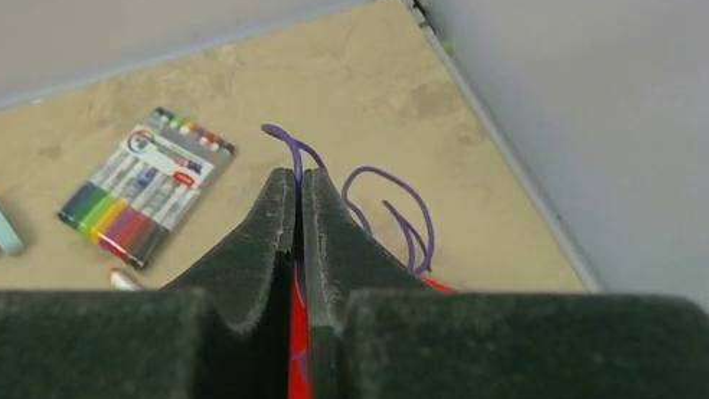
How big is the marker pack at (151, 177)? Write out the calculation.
Real size ≈ 14.0 cm
Endpoints: (98, 243), (195, 124)
Size in the image = √((195 − 98)² + (243 − 124)²) = 154 px
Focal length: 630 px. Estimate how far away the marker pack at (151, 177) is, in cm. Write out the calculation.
Depth = focal length × real size ÷ size in the image = 630 × 14.0 ÷ 154 = 57.3 cm
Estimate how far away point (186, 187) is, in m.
0.562
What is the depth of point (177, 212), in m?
0.550
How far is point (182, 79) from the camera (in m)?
0.649
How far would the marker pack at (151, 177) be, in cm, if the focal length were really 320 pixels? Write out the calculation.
Depth = focal length × real size ÷ size in the image = 320 × 14.0 ÷ 154 = 29.1 cm
